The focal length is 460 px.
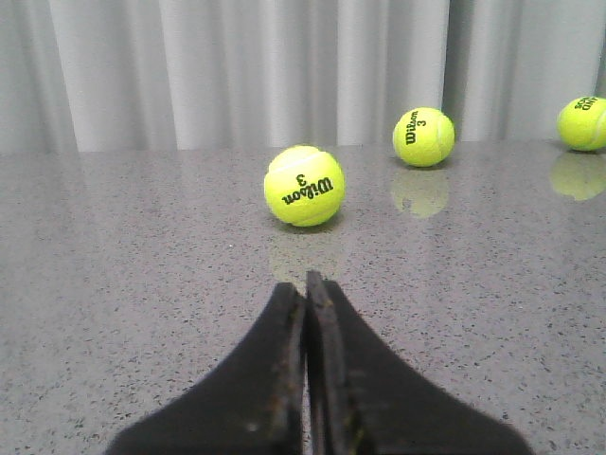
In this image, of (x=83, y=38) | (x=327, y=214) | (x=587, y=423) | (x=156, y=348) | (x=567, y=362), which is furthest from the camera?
(x=83, y=38)

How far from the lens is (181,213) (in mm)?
437

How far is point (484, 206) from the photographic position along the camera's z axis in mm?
420

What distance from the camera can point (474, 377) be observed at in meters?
0.22

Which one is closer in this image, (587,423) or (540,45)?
(587,423)

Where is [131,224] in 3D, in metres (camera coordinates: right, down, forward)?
(-0.155, 0.016, 0.418)

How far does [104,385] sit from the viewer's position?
228mm

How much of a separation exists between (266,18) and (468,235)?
398 millimetres

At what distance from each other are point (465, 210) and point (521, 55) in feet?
1.15

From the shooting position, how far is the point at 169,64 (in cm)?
62.4

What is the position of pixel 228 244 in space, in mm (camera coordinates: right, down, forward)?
(-60, 30, 369)

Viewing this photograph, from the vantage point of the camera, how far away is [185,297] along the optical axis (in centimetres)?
29.9

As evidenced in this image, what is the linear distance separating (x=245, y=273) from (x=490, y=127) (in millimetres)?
482

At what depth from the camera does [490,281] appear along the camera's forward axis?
301mm

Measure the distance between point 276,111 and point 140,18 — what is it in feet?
0.70

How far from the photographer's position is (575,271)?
30.7cm

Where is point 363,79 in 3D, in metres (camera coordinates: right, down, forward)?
(0.081, -0.173, 0.634)

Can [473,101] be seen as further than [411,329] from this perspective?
Yes

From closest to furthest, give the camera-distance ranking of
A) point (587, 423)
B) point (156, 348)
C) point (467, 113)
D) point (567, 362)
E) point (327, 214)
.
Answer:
1. point (587, 423)
2. point (567, 362)
3. point (156, 348)
4. point (327, 214)
5. point (467, 113)

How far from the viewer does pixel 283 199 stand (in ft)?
1.20

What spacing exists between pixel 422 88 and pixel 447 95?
54 mm
